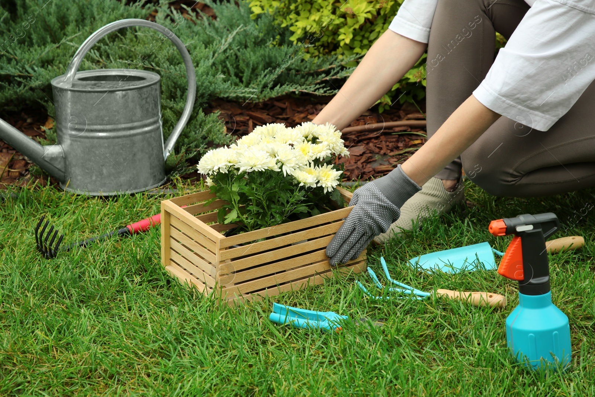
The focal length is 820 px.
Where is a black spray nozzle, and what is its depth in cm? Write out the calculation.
Position in the image: (528, 251)
Endpoints: (525, 214), (529, 294)
Size in the image = √((529 − 525)² + (294 − 214)²) = 80 px
True size ≈ 11.8 cm
Distance = focal length × true size / size in the image = 820 × 11.8 / 80 = 121.0 cm
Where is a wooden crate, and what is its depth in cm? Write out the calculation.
Position in the image: (247, 261)
Endpoints: (161, 243), (364, 261)
Size in the image = √((364 − 161)² + (261 − 243)²) = 204 px
True size ≈ 35.3 cm
Distance = focal length × true size / size in the image = 820 × 35.3 / 204 = 141.9 cm
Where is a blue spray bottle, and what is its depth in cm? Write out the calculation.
Position in the image: (534, 292)
Endpoints: (521, 215), (543, 366)
Size in the image = √((543 − 521)² + (366 − 215)²) = 153 px
True size ≈ 22.5 cm
Distance = focal length × true size / size in the image = 820 × 22.5 / 153 = 120.6 cm
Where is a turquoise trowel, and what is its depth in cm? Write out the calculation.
Position in the image: (481, 256)
Endpoints: (411, 264), (584, 242)
Size in the image = √((584 − 411)² + (264 − 242)²) = 174 px
True size ≈ 32.3 cm
Distance = focal length × true size / size in the image = 820 × 32.3 / 174 = 152.2 cm
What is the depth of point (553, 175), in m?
1.523
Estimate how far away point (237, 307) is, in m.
1.371
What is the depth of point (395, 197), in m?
1.444
